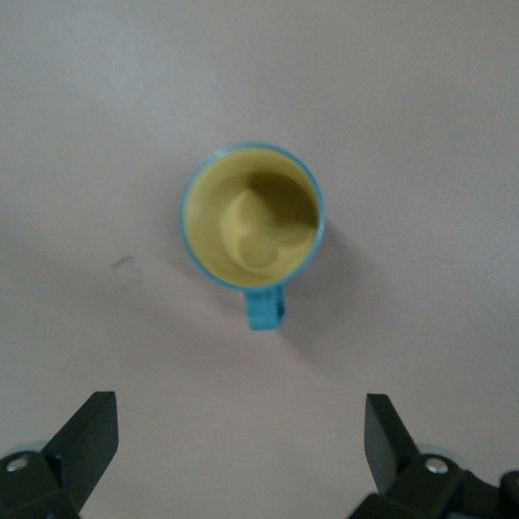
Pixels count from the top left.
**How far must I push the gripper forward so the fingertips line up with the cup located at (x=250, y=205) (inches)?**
about 7.0 inches

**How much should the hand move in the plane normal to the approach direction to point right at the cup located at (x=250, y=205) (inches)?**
left by 0.1 inches and up by 3.4 inches

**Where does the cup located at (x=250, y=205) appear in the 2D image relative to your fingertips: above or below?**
above

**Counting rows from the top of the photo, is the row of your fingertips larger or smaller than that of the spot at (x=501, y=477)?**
smaller

